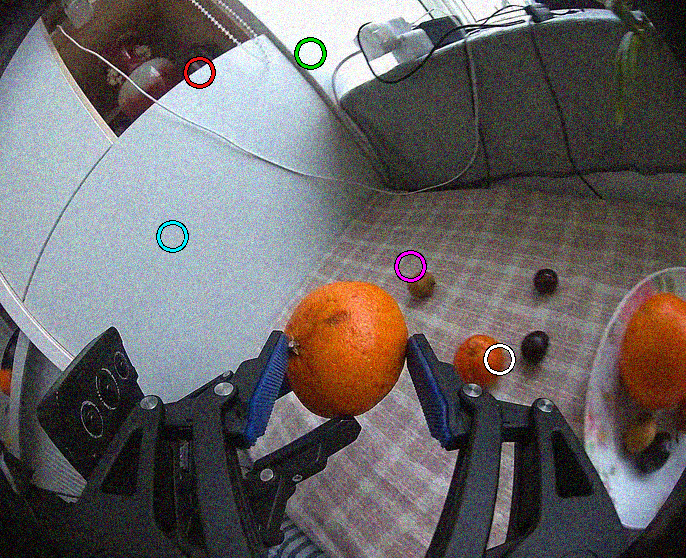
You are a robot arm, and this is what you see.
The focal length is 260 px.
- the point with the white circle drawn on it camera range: 16.9 centimetres.
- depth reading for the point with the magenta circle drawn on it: 32.8 centimetres.
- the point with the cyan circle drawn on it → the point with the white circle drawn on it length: 42.2 centimetres.
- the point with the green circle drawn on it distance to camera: 36.2 centimetres.
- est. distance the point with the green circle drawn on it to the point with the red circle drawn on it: 20.5 centimetres.
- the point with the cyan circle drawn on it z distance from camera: 32.7 centimetres.
